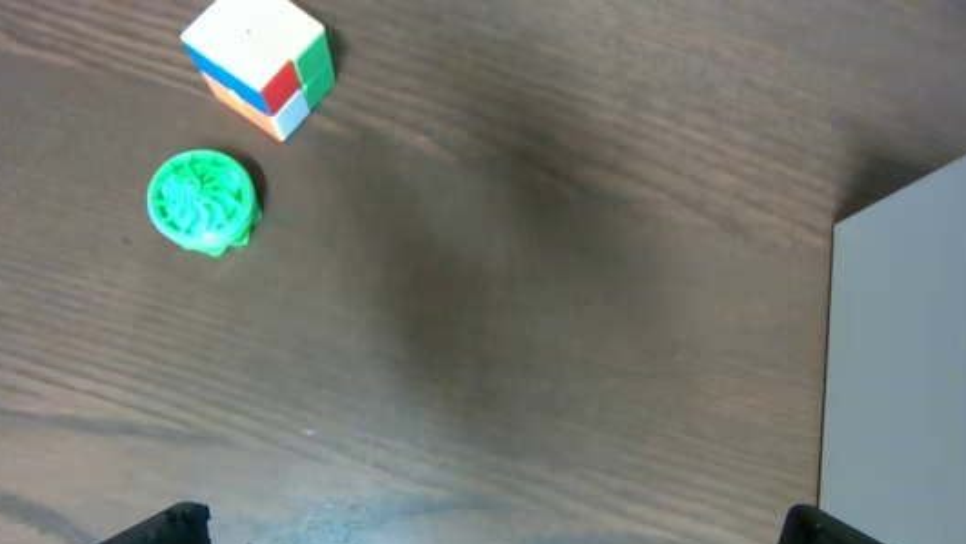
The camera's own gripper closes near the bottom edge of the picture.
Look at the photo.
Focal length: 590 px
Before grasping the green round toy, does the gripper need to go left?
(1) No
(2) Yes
2
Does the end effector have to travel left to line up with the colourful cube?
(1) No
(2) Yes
2
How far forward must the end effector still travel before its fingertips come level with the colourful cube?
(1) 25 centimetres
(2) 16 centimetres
1
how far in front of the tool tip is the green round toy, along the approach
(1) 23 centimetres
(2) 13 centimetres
1
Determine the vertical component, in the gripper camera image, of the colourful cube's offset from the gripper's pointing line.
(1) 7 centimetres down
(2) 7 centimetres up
2
